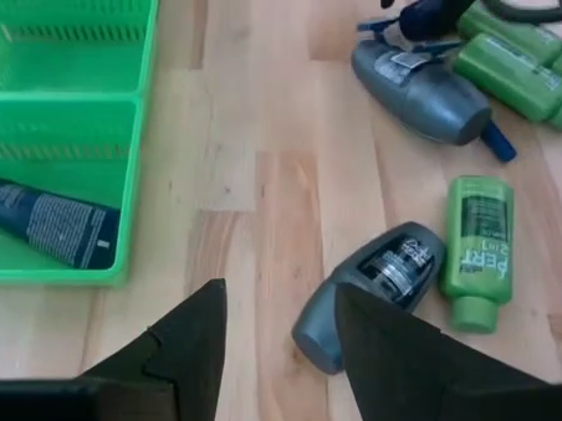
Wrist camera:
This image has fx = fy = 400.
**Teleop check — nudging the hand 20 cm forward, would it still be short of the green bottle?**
nope

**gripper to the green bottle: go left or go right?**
right

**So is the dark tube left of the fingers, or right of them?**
left

